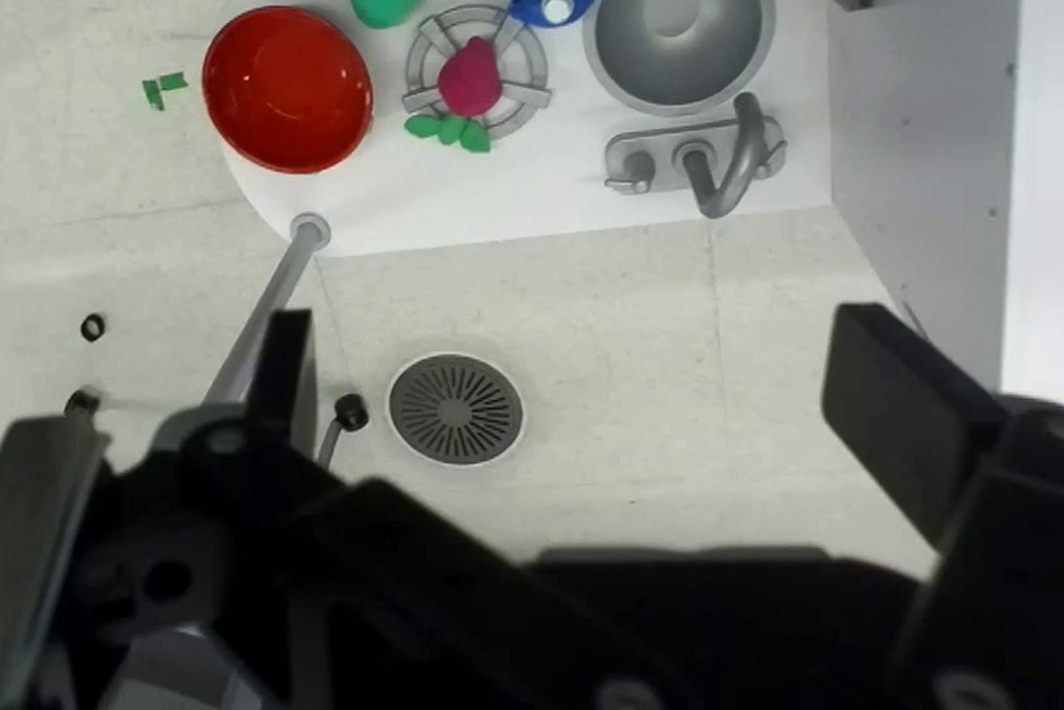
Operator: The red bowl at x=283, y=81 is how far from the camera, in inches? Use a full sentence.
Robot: The z-distance from the camera to the red bowl at x=283, y=81 is 36 inches.
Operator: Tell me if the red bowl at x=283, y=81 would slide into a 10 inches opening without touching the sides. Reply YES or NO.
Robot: YES.
